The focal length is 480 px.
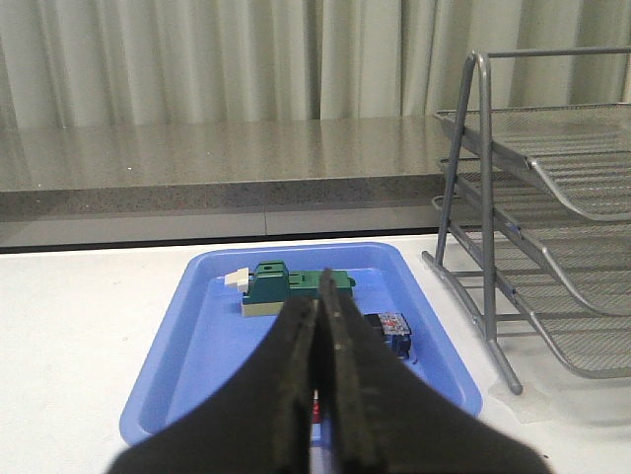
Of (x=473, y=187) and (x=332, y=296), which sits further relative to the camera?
(x=473, y=187)

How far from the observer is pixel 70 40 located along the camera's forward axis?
1.072 metres

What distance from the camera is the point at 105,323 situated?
1.728 ft

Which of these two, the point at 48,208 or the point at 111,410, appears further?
the point at 48,208

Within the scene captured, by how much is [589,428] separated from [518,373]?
72 millimetres

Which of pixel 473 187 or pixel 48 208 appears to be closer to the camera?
pixel 473 187

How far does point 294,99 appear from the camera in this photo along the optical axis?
115.7 cm

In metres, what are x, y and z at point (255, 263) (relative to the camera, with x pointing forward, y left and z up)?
(0.632, 0.079, -0.063)

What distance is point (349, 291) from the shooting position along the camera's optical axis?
0.530m

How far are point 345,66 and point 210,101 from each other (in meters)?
0.329

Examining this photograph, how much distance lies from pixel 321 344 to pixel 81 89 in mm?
1180

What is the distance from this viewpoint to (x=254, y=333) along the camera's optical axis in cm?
49.8

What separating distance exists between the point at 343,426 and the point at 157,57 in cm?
116.9

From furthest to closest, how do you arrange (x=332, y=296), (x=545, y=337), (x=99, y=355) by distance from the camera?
1. (x=99, y=355)
2. (x=545, y=337)
3. (x=332, y=296)

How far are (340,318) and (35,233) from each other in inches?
28.42

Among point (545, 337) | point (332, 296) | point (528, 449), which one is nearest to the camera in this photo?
point (528, 449)

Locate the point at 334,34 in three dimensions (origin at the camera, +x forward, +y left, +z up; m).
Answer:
(1.118, -0.043, 0.416)

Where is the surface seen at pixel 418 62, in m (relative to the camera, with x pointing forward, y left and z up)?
(1.146, -0.242, 0.359)

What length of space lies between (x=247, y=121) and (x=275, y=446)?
1128 mm

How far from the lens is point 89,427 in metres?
0.384

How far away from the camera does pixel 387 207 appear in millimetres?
712

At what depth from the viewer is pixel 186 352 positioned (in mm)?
468

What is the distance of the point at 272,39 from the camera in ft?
3.694
